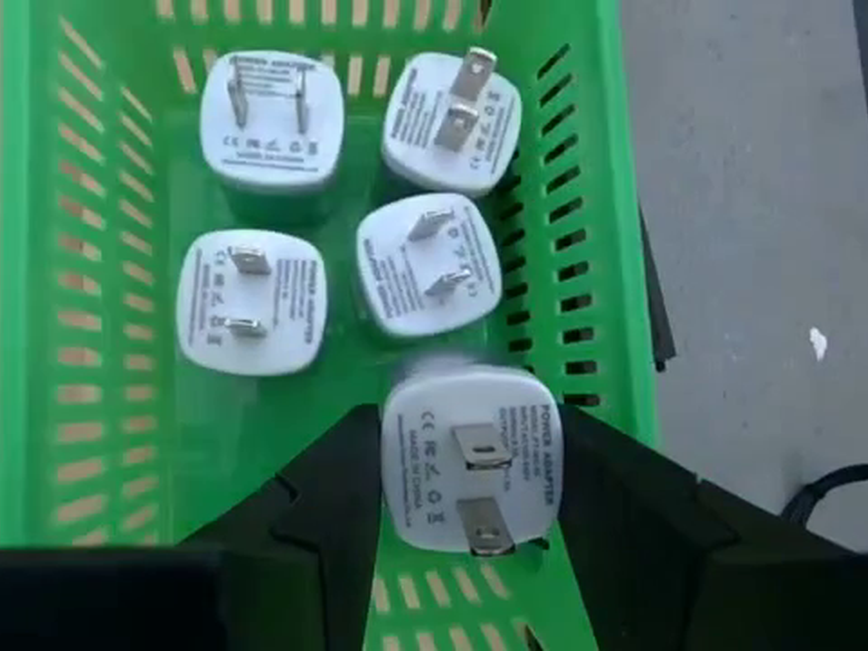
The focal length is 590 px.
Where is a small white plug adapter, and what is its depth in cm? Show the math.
Location: (273, 100)
Endpoints: (199, 122), (344, 122)
Size in the image = 344 − 199 = 145 px
Real size ≈ 3.0 cm
Depth = focal length × real size / size in the image = 590 × 3.0 / 145 = 12.2 cm
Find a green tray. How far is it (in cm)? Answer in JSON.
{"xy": [141, 436], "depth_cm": 13.4}
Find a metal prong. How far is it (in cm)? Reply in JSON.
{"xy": [483, 523], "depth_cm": 9.1}
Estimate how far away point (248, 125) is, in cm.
12.3
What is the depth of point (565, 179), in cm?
12.8
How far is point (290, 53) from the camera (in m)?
0.127
